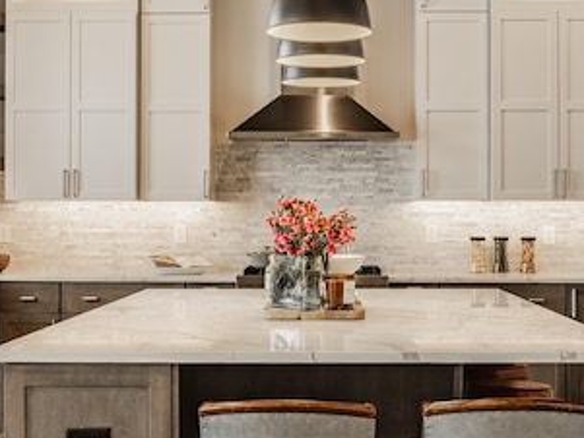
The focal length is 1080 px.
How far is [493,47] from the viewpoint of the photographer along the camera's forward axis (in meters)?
6.62

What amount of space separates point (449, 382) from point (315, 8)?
4.53ft

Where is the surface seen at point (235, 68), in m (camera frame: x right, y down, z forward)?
(-0.37, -0.99, 7.11)

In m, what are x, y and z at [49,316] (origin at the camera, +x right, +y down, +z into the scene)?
(-1.45, 0.59, 6.50)

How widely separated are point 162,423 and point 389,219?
4285mm

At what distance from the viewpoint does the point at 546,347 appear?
2.90 meters

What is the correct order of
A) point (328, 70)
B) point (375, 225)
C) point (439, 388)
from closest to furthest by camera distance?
point (439, 388) → point (328, 70) → point (375, 225)

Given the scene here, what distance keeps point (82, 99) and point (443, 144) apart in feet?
7.42

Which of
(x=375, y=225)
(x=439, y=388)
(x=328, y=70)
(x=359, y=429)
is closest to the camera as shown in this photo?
(x=359, y=429)

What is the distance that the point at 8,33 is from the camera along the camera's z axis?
22.1ft

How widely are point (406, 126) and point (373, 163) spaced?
322 mm

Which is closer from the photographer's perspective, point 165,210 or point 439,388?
point 439,388

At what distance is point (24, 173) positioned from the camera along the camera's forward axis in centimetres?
677

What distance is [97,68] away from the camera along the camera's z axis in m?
6.73

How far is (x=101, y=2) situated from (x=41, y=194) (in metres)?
1.25

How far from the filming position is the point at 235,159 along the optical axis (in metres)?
7.13

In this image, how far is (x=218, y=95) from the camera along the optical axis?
710 cm

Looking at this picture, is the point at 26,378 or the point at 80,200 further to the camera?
the point at 80,200

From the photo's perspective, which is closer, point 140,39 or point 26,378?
point 26,378

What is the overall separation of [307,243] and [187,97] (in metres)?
3.11

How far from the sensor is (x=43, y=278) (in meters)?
6.48

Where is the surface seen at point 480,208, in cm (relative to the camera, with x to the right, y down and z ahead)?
(124, -7, 709)

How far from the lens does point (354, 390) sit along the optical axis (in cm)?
331
